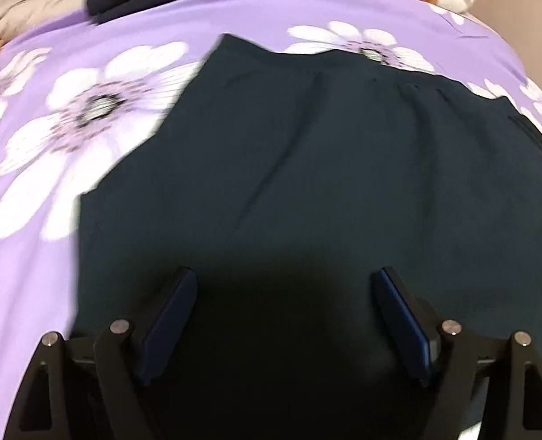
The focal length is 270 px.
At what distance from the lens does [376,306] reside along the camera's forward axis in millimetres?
114

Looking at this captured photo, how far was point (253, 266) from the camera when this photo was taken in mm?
123

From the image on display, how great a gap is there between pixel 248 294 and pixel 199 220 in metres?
0.045

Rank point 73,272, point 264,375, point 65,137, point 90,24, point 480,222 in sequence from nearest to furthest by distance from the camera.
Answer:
1. point 264,375
2. point 73,272
3. point 480,222
4. point 65,137
5. point 90,24

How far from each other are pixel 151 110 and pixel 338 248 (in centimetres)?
17.4

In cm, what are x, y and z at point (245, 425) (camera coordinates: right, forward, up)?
(-1.2, 8.5, -8.2)

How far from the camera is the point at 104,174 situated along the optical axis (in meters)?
0.155

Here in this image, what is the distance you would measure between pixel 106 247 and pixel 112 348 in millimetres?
70

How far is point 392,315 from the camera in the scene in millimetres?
94

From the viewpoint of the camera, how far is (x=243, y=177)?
0.148 meters

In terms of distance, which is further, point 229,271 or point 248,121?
point 248,121

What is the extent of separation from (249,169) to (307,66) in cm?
13.2

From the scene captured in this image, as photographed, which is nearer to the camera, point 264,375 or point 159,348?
point 159,348

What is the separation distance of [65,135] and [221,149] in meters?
0.149

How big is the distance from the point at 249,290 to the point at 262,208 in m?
0.045

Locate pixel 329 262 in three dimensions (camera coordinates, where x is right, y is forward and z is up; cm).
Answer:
(2.8, 12.7, -2.0)

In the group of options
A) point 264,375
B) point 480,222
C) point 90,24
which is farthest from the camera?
point 90,24

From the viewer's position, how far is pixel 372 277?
0.404ft

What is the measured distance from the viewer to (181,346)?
0.333ft

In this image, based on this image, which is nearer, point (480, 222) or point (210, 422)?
point (210, 422)

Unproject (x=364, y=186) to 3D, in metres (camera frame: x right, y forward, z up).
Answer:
(0.055, 0.155, 0.019)

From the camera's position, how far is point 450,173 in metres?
0.163

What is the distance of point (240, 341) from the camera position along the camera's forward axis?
105 mm
